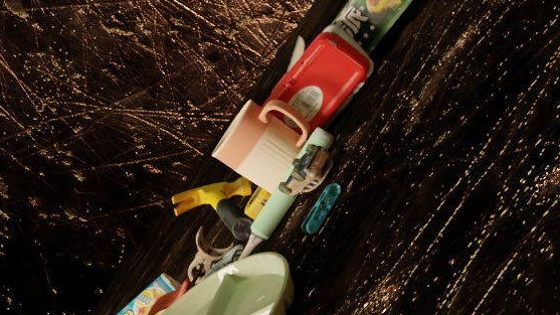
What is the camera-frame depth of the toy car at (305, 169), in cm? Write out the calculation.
Edge pixels: (323, 147), (293, 195)
True span across the view ≈ 6.2 cm
Apparent span = √((323 - 293)² + (195 - 147)²) = 57 px
Focal length ≈ 920 px
Distance = focal length × true span / apparent span = 920 × 6.2 / 57 = 100.1 cm
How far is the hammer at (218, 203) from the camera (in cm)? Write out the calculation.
Edge pixels: (173, 195), (250, 195)
True span across the view ≈ 11.1 cm
Apparent span = 250 - 173 = 77 px
Distance = focal length × true span / apparent span = 920 × 11.1 / 77 = 132.6 cm
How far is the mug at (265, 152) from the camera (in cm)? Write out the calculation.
Edge pixels: (287, 103), (240, 175)
True span across the view ≈ 10.4 cm
Apparent span = √((287 - 240)² + (175 - 103)²) = 86 px
Distance = focal length × true span / apparent span = 920 × 10.4 / 86 = 111.3 cm
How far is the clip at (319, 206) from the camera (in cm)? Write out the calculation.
Edge pixels: (337, 183), (305, 234)
True span across the view ≈ 5.7 cm
Apparent span = √((337 - 305)² + (234 - 183)²) = 60 px
Distance = focal length × true span / apparent span = 920 × 5.7 / 60 = 87.4 cm
